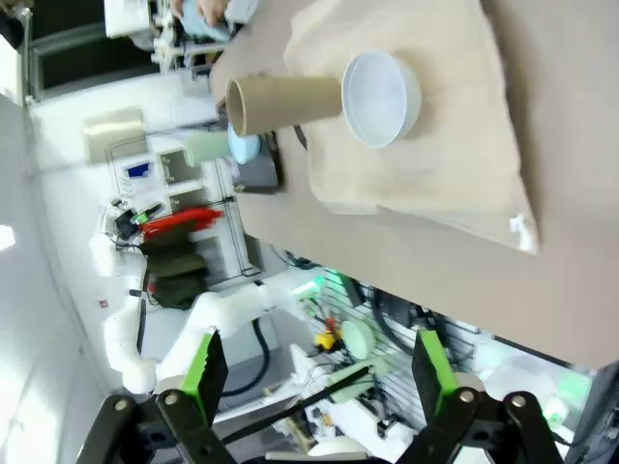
Query: For this image, is the brown cup at (285, 101) less than 90 centimeters away from the camera? (Y/N)
Result: Y
Query: What's the distance to the mat at (455, 164) from the camera position? Round it.
Result: 35 centimeters
Query: Depth of the point at (243, 201) from the viewer? Round it.
Result: 116 centimeters
Query: Hey, which is nearer the camera, the point at (294, 278) or the point at (321, 397)?
Result: the point at (321, 397)
Query: How much distance separates the camera from the point at (71, 107)? Round it.
Result: 318 centimeters
Query: Which of the point at (142, 37) and the point at (166, 241) is the camera farther from?
Result: the point at (166, 241)
Query: How far is the point at (338, 321) from where the picture was taken? Round it.
Result: 109 centimeters
